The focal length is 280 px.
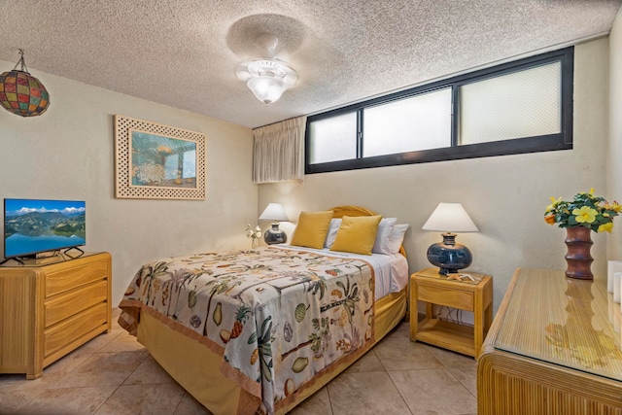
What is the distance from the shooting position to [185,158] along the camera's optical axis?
147 inches

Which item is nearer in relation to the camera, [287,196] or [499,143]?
[499,143]

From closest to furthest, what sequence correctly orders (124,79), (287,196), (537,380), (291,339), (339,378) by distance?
(537,380)
(291,339)
(339,378)
(124,79)
(287,196)

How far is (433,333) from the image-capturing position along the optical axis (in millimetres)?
2412

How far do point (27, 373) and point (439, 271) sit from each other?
3140 millimetres

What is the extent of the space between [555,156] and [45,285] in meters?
3.93

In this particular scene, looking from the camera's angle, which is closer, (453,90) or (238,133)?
(453,90)

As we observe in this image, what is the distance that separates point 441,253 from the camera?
7.87ft

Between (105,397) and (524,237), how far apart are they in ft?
10.6

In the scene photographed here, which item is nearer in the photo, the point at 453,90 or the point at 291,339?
the point at 291,339

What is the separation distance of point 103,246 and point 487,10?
13.1ft

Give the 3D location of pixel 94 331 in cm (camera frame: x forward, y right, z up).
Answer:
(241, -186, -107)

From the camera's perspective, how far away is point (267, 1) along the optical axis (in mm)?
1708

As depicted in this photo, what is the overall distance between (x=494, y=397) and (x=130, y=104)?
397 cm

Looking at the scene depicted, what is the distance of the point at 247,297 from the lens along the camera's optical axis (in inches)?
56.5

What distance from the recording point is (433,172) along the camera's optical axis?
9.27ft

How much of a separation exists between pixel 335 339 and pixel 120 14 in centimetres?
255

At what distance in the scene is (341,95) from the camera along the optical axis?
320cm

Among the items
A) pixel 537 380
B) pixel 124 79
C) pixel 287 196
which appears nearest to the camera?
pixel 537 380

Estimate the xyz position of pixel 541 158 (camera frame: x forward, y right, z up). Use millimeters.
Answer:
(2271, 1873, 394)

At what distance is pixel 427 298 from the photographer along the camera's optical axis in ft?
7.57

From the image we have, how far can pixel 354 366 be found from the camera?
6.72ft

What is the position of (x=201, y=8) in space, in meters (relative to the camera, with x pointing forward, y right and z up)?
(1.77, -0.69, 1.26)
